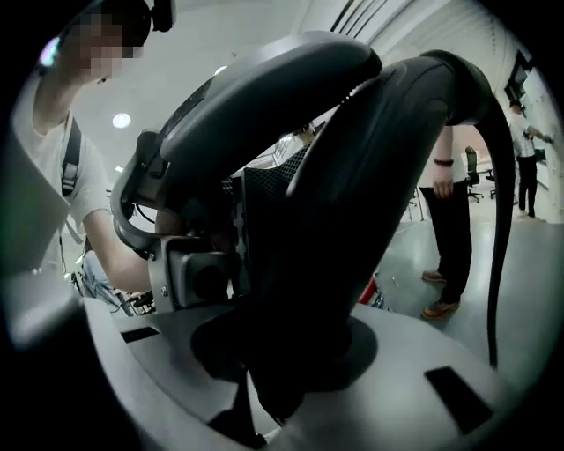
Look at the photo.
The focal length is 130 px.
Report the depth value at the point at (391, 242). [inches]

Approx. 58.6 inches

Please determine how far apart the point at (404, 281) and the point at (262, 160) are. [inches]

Approx. 257.6 inches

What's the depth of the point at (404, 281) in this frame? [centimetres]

Approx. 85.2 centimetres

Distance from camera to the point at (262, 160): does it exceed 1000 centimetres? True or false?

False

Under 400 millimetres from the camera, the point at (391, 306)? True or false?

False

